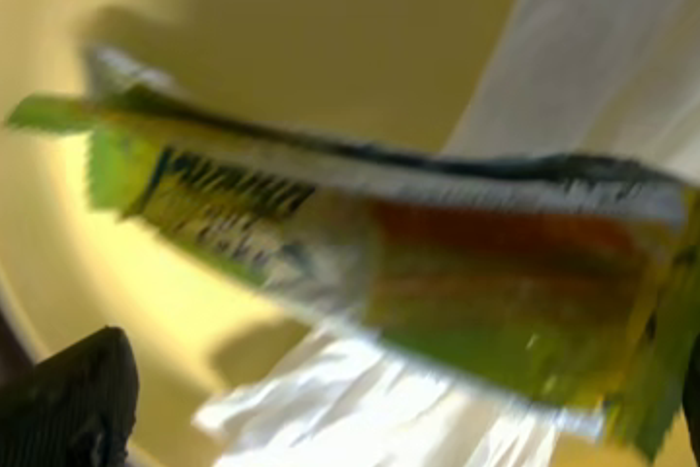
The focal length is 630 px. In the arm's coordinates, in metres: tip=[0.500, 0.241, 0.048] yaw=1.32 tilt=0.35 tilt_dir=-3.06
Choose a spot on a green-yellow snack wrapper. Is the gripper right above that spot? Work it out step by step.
Green-yellow snack wrapper: pixel (539, 269)
Going straight down, the gripper lands at: (412, 349)
Gap right in the picture ~ 0.022 m
Gap up in the picture ~ 0.014 m
Picture right, in the arm's axes = (cos(yaw), sin(yaw)) = (cos(1.32), sin(1.32)) = (0.248, 0.969)
Picture up, in the arm's axes = (-sin(yaw), cos(yaw)) = (-0.969, 0.248)
Move = gap right * picture right + gap up * picture up = 0.022 * (0.248, 0.969) + 0.014 * (-0.969, 0.248) = (-0.008, 0.025) m
Goal = tip + move = (0.500, 0.241) + (-0.008, 0.025) = (0.492, 0.266) m
Length of the move = sqrt((-0.008)**2 + 0.025**2) = 0.026 m
Lined up (within 0.02 m)? 0.026 >= 0.02, so no
